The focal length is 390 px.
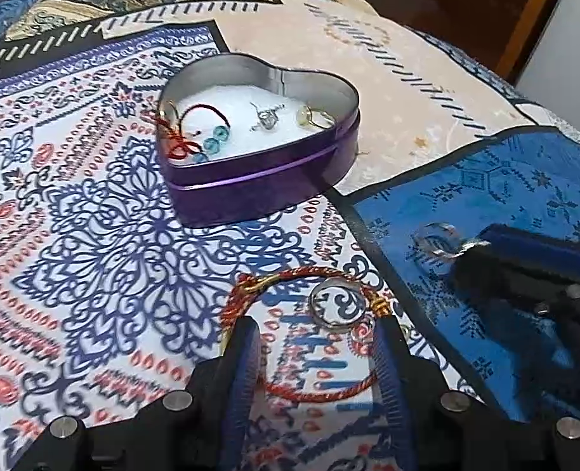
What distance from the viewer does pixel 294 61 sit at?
24.6 centimetres

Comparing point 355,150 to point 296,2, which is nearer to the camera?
point 355,150

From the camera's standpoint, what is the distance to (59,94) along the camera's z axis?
0.204 metres

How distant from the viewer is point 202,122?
0.181 meters

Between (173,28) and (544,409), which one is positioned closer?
(544,409)

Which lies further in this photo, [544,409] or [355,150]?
[355,150]

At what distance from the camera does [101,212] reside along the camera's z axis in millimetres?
168

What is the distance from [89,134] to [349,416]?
0.621 ft

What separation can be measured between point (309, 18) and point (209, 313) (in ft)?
0.857

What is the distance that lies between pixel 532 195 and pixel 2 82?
33.0cm

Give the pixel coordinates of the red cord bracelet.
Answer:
(301,327)

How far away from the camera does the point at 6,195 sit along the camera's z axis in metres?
0.170

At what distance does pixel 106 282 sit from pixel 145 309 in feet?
0.074

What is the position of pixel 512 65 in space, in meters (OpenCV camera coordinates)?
(0.684, -0.533, 0.986)

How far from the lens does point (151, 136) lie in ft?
0.672

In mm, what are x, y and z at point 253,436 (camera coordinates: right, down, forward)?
(-13, 65, 115)

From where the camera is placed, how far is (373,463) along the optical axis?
110 mm

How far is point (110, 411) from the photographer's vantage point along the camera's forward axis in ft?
0.340
